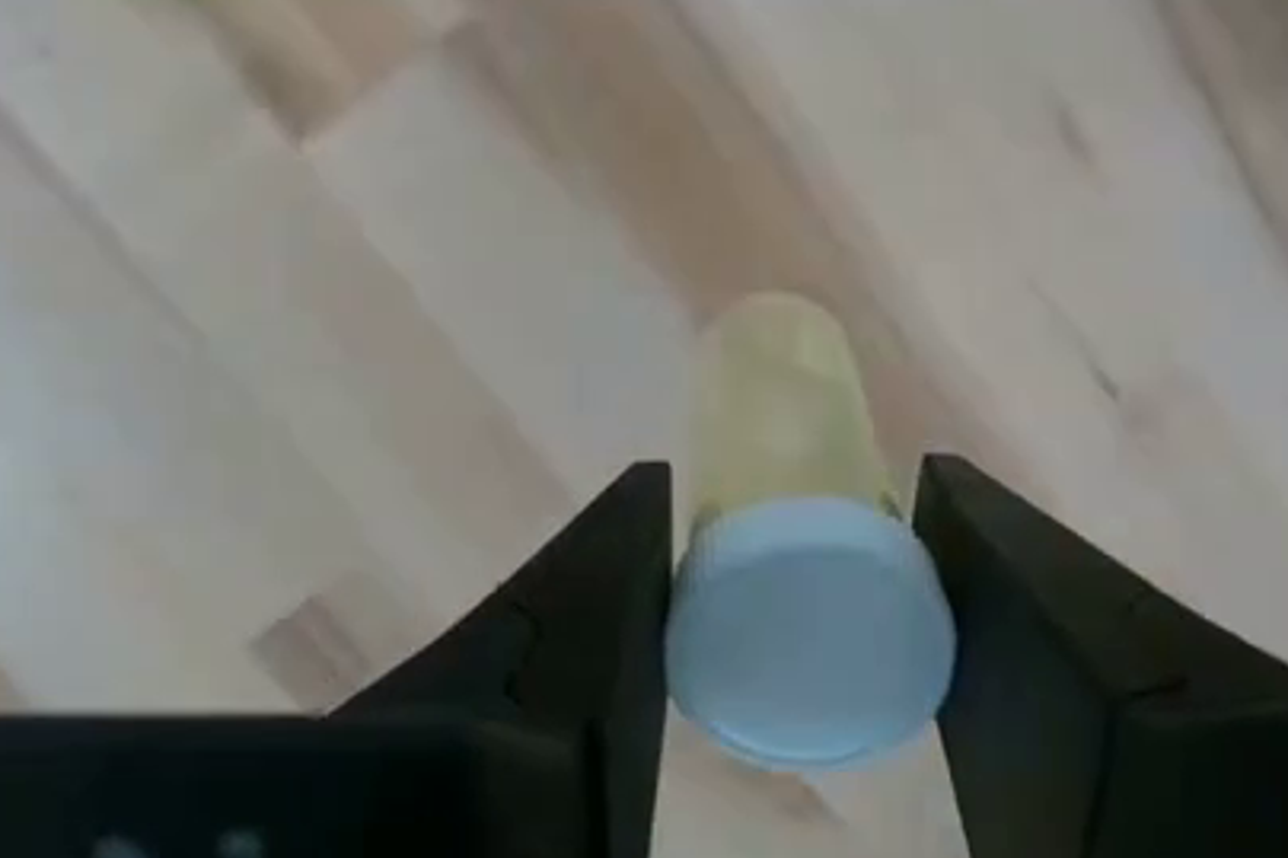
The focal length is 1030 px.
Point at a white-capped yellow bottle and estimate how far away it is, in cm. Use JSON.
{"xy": [808, 649], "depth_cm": 8.8}
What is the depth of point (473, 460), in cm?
23.2
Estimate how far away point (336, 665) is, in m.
0.245
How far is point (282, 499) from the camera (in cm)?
23.3
